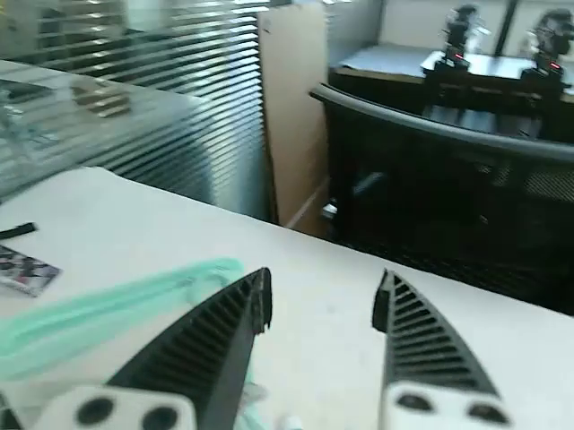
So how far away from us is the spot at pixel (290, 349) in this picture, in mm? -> about 423 mm
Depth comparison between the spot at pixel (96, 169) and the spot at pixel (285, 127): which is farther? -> the spot at pixel (285, 127)
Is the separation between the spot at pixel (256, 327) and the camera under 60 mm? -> no
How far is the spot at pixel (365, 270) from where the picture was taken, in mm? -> about 527 mm
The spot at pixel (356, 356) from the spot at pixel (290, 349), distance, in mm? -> about 69 mm
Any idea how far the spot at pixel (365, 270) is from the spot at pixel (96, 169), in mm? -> about 539 mm
